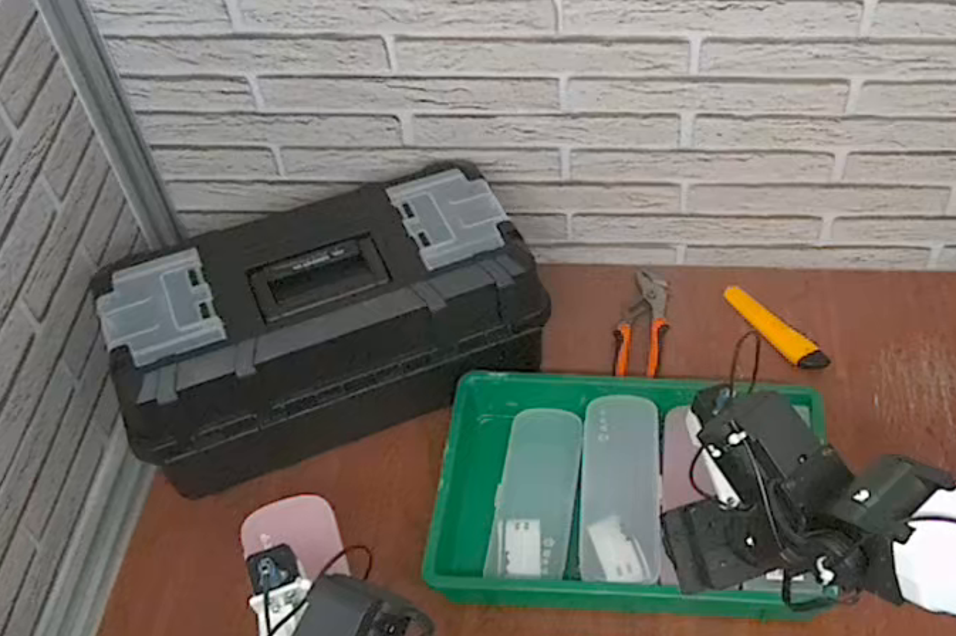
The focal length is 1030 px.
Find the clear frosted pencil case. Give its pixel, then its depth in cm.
(529, 537), 98.4 cm
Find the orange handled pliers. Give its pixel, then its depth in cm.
(655, 291), 120.5 cm
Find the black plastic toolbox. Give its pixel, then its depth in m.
(225, 348), 0.928 m
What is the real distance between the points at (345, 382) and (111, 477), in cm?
32.3
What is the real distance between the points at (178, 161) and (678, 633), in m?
0.758
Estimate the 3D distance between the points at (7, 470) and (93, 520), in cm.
16.2
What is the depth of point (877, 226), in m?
1.224
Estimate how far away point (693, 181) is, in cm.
117.5
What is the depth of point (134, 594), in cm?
97.9
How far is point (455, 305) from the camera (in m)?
0.992
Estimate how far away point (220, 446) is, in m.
0.952
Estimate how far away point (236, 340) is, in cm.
92.9
